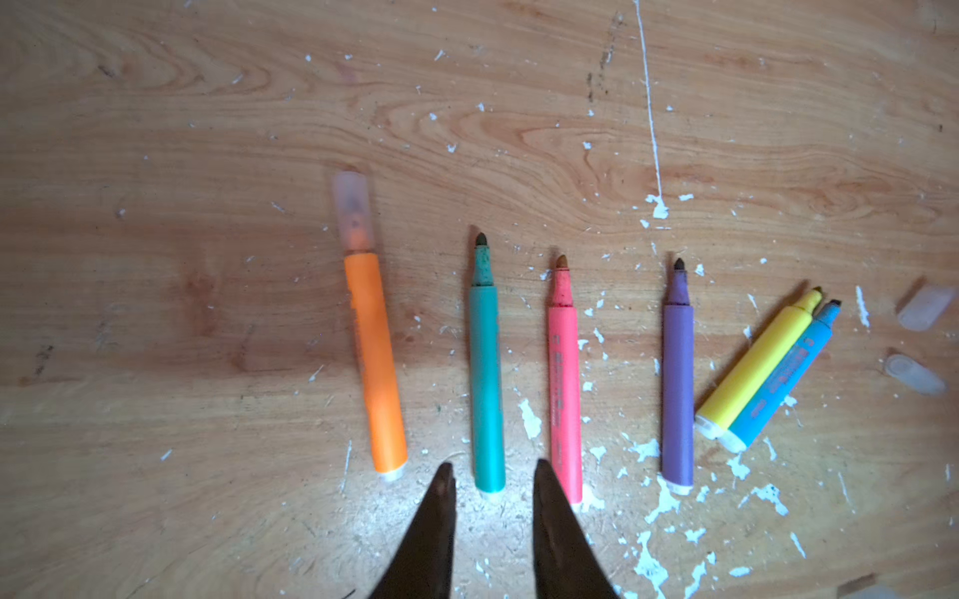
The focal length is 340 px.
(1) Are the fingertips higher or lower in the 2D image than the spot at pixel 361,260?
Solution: lower
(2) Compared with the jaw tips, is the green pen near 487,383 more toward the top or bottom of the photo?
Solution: top
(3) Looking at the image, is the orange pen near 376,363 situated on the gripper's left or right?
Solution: left
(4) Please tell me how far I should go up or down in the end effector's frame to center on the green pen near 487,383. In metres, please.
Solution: 0.026 metres down
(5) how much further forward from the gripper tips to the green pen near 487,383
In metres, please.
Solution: 0.067 metres
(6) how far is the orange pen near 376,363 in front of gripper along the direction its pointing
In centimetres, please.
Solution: 6.1 centimetres
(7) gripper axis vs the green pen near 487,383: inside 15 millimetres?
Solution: no
